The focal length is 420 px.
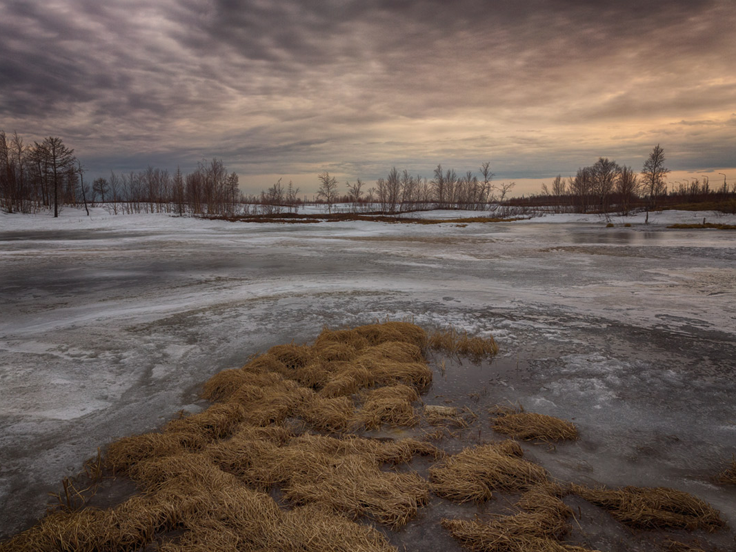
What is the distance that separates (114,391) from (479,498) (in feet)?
13.1

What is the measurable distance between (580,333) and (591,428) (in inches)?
124

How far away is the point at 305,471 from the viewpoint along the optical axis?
311 centimetres

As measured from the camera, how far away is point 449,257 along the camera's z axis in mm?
16523

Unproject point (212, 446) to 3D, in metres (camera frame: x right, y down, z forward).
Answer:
(-1.28, 1.41, 3.42)

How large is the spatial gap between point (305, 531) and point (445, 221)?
132 feet

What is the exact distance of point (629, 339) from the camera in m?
6.44

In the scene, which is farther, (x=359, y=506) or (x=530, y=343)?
(x=530, y=343)

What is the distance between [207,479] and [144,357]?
3275 mm

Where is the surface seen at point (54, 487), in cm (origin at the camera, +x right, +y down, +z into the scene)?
(-229, 155, 301)

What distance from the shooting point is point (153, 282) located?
35.9 ft

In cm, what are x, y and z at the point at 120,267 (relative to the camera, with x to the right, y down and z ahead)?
(-814, -28, 1355)

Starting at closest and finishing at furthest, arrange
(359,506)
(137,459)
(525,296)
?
(359,506) → (137,459) → (525,296)

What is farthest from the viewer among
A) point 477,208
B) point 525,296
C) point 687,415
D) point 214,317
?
point 477,208

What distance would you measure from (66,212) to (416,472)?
62.4 meters

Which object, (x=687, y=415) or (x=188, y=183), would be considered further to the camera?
(x=188, y=183)

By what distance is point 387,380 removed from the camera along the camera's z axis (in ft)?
16.4

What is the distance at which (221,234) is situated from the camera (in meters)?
27.3

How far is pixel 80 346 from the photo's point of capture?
596cm

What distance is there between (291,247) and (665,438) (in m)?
17.4

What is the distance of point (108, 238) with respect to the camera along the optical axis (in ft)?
81.3

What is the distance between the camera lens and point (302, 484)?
2.96 m

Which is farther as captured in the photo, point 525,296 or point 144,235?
point 144,235
